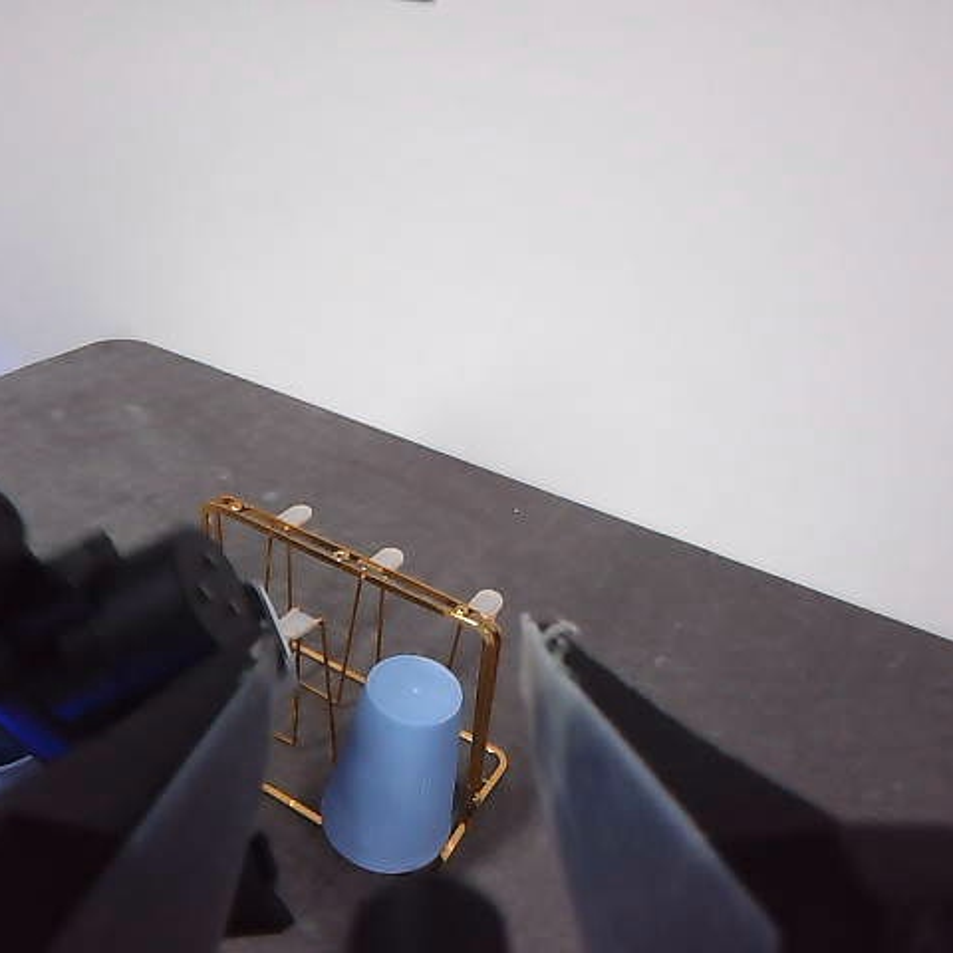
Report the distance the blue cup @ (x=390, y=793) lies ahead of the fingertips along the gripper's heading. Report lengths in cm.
about 28.8 cm
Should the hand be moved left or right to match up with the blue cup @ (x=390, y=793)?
left
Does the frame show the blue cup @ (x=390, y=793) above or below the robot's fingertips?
below
